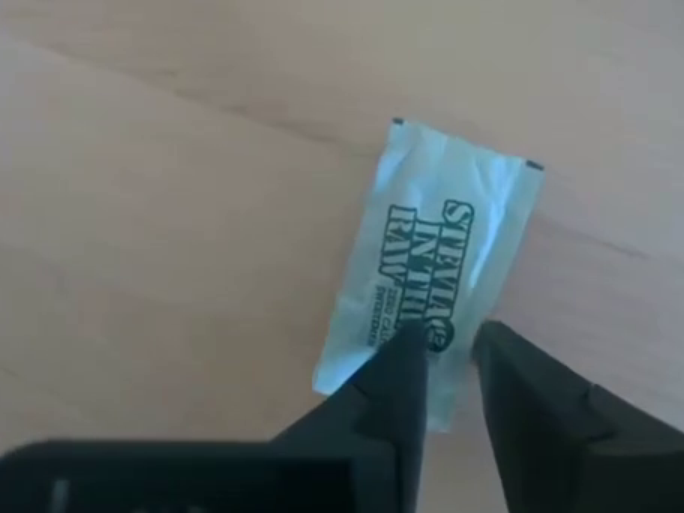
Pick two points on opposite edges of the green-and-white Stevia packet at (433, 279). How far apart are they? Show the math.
Actual span ~ 3.1 cm
Endpoints: (353, 253), (496, 300)
Apparent span = sqrt((496 - 353)**2 + (300 - 253)**2) = 151 px
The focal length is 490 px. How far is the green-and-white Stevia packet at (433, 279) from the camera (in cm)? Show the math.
Distance from the camera = focal length * actual span / apparent span = 490 * 3.1 / 151 = 10.1 cm
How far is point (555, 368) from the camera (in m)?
0.077
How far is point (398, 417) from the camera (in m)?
0.063
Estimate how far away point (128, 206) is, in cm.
9.9
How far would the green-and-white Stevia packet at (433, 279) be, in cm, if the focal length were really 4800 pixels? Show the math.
Distance from the camera = focal length * actual span / apparent span = 4800 * 3.1 / 151 = 98.5 cm
